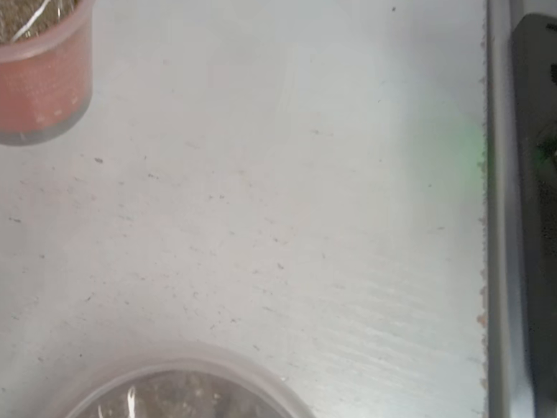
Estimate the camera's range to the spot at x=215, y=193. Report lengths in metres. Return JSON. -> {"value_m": 0.207}
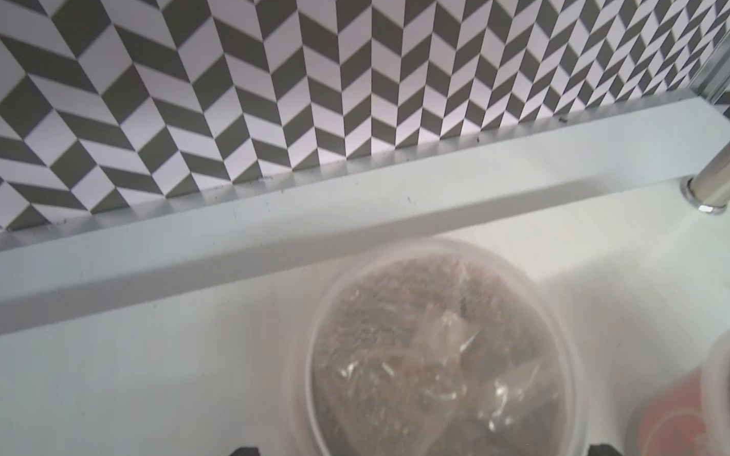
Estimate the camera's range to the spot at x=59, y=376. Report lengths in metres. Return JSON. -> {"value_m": 0.143}
